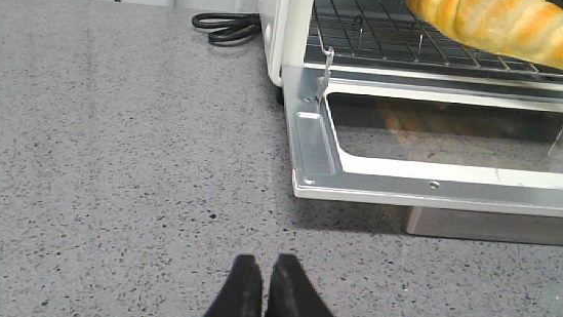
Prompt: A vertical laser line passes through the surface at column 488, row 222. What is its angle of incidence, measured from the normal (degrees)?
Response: 85

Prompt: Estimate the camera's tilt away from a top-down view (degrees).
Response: 57

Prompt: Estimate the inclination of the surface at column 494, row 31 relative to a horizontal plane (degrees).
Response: 89

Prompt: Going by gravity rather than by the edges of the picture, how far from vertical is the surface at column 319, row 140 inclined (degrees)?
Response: 89

